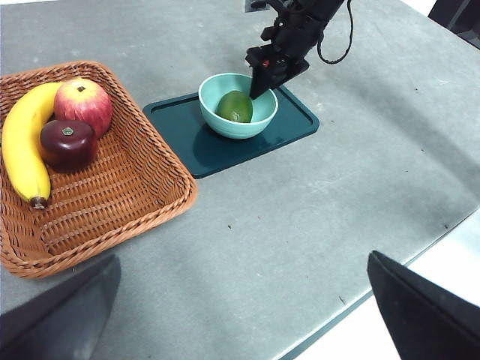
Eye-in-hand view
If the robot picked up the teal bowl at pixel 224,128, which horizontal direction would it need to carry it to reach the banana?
left
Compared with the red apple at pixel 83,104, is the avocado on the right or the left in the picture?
right
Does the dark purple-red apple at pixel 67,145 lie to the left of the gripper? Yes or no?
yes
